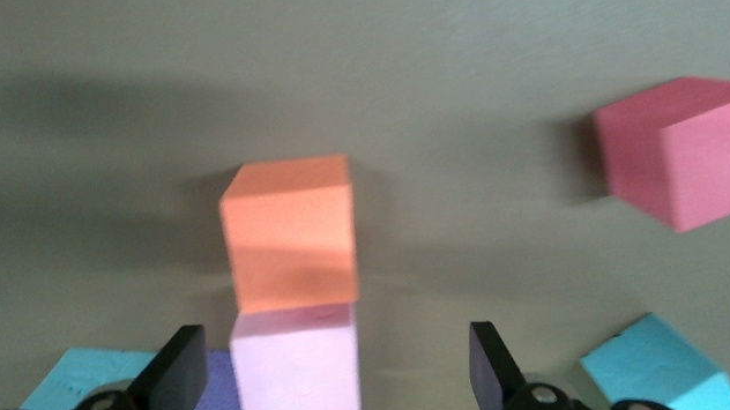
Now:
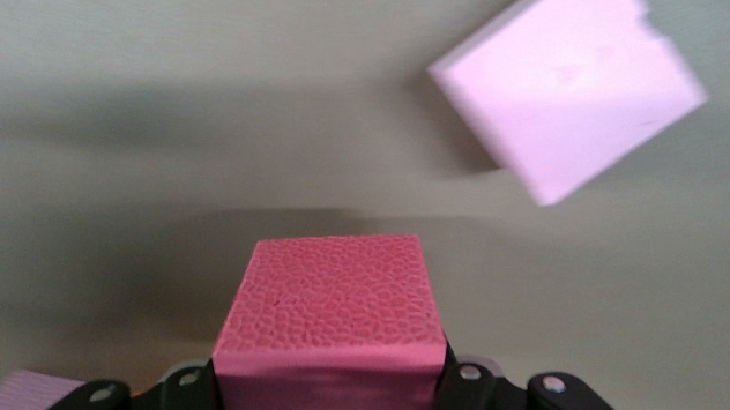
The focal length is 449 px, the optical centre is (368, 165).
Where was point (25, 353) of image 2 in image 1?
[167, 141]
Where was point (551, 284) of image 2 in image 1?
[643, 75]
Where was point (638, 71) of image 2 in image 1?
out of view
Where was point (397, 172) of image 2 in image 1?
out of view
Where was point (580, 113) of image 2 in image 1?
out of view
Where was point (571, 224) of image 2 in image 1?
[664, 20]
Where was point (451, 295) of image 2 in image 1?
[562, 83]
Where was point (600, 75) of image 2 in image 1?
out of view
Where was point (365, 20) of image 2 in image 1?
out of view
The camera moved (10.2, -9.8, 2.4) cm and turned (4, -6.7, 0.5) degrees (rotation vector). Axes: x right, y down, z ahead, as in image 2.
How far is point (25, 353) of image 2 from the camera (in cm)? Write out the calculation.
Same point in image 1: (167, 141)
Lens distortion: small
Without the rotation = (167, 141) rotated by (-4, 6.7, -0.5) degrees = (227, 174)
Disparity in x = 227 - 25 = 202 px
Pixels from centre = 227 - 368 = -141 px
Depth = (focal length * move right - pixels from centre * move ahead) / disparity = (449 * 10.2 - (-141) * 2.4) / 202 = (4579.8 - (-338.4)) / 202 = 4918.2 / 202 = 24.3 cm
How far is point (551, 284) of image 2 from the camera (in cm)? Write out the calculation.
Same point in image 1: (643, 75)
Lens distortion: small
Without the rotation = (643, 75) rotated by (-4, 6.7, -0.5) degrees = (716, 98)
Disparity in y = 98 - 284 = -186 px
Pixels from centre = 98 - 165 = -67 px
Depth = (focal length * move down - pixels from centre * move ahead) / disparity = (449 * (-9.8) - (-67) * 2.4) / (-186) = (-4400.2 - (-160.8)) / (-186) = -4239.4 / (-186) = 22.8 cm
